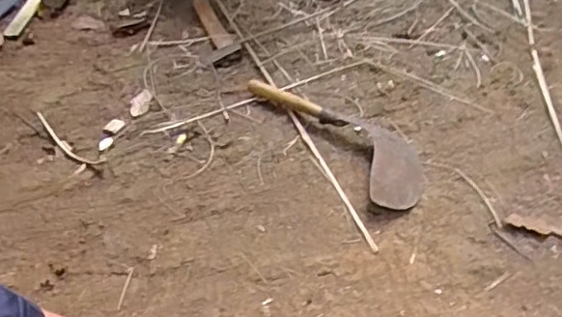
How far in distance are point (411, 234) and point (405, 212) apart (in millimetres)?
40

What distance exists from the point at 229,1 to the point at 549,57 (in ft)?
2.208

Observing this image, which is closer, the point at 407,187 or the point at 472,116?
the point at 407,187

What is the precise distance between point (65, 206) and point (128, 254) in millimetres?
152

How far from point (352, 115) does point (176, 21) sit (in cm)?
51.6

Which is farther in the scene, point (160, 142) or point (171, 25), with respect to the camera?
point (171, 25)

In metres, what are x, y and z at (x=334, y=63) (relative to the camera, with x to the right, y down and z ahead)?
(0.104, -0.186, 1.178)

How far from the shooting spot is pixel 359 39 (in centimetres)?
126.1

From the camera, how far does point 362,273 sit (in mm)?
798

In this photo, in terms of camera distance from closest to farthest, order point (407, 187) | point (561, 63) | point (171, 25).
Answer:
point (407, 187) < point (561, 63) < point (171, 25)

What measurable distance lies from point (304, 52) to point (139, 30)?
1.221 feet

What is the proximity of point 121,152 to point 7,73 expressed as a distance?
0.380 metres

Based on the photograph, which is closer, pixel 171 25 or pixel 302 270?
pixel 302 270

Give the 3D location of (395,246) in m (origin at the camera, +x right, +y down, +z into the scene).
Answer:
(0.162, 0.126, 0.836)

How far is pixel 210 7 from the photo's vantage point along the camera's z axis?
1.377m

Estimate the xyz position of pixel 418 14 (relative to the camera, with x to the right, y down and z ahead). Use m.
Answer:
(0.290, -0.304, 1.282)

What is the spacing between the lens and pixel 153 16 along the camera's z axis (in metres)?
1.322

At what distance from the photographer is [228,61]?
1184mm

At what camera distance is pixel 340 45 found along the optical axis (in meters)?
1.217

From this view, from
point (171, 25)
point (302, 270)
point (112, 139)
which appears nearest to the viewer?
point (302, 270)

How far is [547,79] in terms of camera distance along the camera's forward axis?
113.2 cm

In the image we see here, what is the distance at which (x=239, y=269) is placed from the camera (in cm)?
80.8

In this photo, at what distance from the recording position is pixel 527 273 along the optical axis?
809 mm
